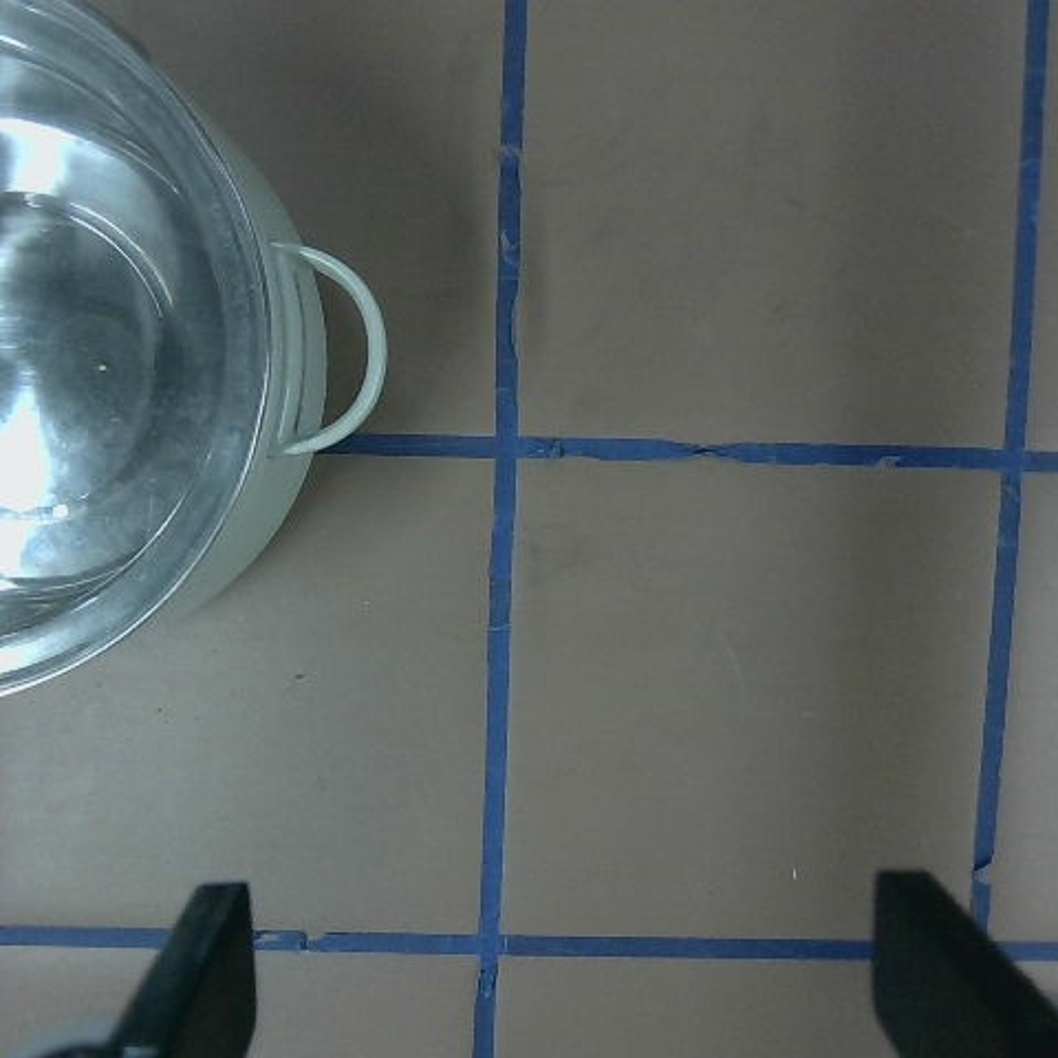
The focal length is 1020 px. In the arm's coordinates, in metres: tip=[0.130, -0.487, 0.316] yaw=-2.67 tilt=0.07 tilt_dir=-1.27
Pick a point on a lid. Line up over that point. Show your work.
Lid: pixel (18, 276)
Going straight down, the gripper lands at: (502, 636)
Gap right in the image ≈ -0.177 m
Gap up in the image ≈ 0.150 m
Image right, in the arm's axes = (cos(yaw), sin(yaw)) = (cos(-2.67), sin(-2.67)) = (-0.891, -0.454)
Image up, in the arm's axes = (-sin(yaw), cos(yaw)) = (0.454, -0.891)
Move = gap right × image right + gap up × image up = -0.177 × (-0.891, -0.454) + 0.150 × (0.454, -0.891) = (0.226, -0.053) m
New position = tip + move = (0.130, -0.487) + (0.226, -0.053) = (0.356, -0.540) m
Length of the move = √(0.226² + (-0.053)²) = 0.232 m
Already lined up (within 0.02 m)? 0.232 ≥ 0.02, so no
